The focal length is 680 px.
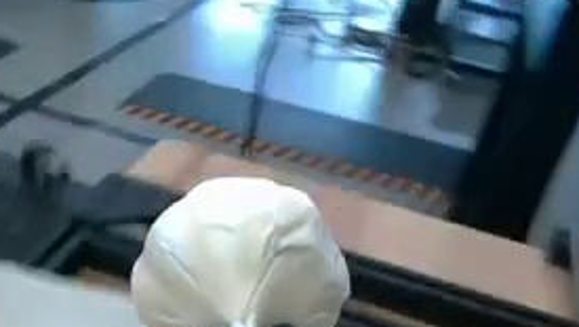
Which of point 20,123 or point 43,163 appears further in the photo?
point 20,123

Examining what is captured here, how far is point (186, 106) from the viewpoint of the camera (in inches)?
100.89

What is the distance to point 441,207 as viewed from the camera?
224.8 cm

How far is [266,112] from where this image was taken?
265.9 cm

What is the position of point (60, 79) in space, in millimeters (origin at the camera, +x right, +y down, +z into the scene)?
(-885, -328, 2593)

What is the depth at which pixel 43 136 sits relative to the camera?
2.179m

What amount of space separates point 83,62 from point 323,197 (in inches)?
97.92

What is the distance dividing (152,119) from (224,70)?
2.023 ft

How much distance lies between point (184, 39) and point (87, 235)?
294.1 centimetres

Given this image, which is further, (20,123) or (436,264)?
(20,123)

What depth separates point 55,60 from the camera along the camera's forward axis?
2755 mm

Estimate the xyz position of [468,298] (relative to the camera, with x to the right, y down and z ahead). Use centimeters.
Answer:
(9.9, 7.6, 39.6)

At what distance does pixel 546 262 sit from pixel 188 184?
242mm

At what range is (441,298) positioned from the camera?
0.390 m

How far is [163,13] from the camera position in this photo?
350.9cm

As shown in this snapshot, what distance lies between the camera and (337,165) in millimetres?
2372

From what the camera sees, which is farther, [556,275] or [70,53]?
[70,53]

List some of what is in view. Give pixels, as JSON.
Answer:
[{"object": "whitish garlic bulb", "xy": [241, 260]}]
